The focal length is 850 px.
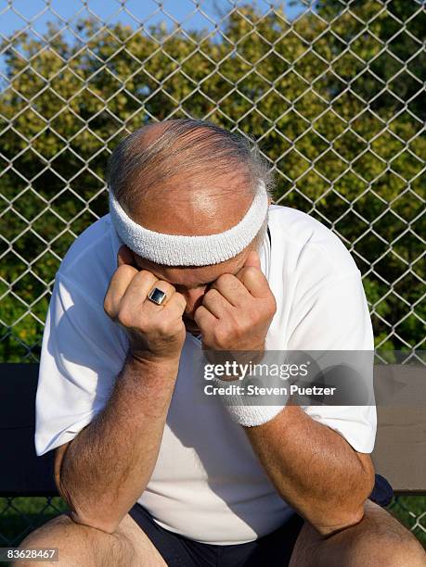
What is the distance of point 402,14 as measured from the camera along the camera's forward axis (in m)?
7.46

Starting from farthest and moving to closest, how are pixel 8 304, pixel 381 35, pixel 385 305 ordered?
pixel 381 35, pixel 385 305, pixel 8 304

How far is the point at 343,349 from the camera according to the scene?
199cm

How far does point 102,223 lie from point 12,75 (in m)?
2.61

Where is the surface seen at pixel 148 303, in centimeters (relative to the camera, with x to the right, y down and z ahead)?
(-14, 4, 177)

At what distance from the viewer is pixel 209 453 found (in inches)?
82.3

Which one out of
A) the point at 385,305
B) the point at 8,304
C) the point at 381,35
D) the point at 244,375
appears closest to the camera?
the point at 244,375

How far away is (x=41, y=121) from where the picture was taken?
446 cm

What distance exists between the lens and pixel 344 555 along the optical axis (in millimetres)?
1833

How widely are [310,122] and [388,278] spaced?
6.65ft

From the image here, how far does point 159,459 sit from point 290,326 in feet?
1.53

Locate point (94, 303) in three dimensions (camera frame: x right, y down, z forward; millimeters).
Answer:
(-287, 48, 2062)

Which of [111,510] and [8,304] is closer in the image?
[111,510]

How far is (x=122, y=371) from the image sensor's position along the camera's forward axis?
190 cm

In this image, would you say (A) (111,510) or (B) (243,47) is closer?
(A) (111,510)

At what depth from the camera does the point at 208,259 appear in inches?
69.0

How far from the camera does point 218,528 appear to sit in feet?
6.98

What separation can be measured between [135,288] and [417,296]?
326 cm

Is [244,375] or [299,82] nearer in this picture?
[244,375]

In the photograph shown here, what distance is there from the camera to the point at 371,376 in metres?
2.05

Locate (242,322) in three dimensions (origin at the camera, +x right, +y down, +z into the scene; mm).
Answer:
(60, 80, 1734)

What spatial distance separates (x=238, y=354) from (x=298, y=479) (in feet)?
1.06

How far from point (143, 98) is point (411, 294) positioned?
1.90m
